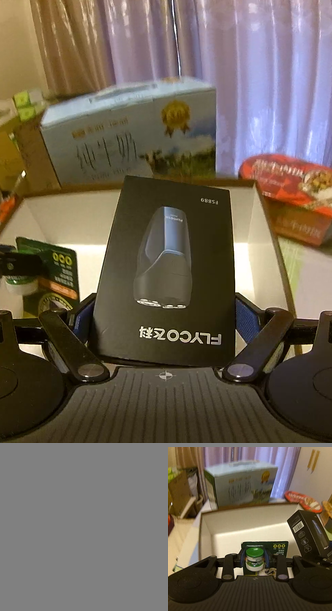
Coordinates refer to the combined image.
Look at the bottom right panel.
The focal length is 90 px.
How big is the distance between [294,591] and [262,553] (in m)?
0.088

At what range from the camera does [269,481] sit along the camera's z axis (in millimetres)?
359

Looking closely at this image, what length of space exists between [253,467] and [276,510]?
0.563ft

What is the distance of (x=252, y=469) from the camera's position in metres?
0.264

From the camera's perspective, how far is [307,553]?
0.472ft

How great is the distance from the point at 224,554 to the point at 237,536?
0.264ft

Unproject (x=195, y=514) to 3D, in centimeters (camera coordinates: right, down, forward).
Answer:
(-80.6, -21.1, 121.0)

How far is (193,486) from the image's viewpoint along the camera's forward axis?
102.4 cm

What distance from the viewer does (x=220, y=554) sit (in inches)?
11.48

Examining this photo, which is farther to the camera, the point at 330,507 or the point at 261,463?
the point at 330,507

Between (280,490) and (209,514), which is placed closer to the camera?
(209,514)

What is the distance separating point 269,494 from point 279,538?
0.225 metres

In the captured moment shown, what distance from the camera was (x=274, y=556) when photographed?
10.4 cm

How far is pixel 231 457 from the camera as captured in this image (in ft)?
3.029

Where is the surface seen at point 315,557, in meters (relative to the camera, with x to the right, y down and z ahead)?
(0.108, 0.048, 0.123)

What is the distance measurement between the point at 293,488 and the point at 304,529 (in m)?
1.167

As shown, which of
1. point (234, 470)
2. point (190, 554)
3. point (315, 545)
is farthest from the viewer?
point (190, 554)

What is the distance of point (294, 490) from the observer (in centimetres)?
104.4

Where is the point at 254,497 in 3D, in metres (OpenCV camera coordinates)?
(0.018, -0.130, 0.376)

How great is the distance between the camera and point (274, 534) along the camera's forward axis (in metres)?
0.355

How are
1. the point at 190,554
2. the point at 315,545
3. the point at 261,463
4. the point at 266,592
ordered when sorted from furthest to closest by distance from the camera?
the point at 261,463 > the point at 190,554 > the point at 315,545 > the point at 266,592

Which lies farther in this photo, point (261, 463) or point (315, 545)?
point (261, 463)

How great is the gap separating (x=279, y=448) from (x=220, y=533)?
1203 mm
